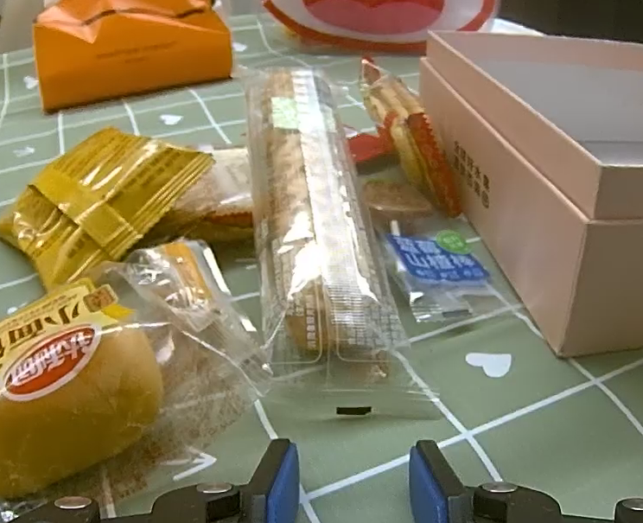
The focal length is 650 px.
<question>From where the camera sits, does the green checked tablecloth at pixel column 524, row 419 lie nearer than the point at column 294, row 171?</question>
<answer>Yes</answer>
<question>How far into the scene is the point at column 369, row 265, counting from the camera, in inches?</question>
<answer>~8.0in</answer>
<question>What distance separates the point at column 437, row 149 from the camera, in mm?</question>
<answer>~289mm</answer>
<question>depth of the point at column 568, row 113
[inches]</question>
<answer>~14.4in</answer>
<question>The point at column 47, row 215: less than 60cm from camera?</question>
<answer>Yes</answer>
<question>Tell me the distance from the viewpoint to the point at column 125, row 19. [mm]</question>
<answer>~458mm</answer>
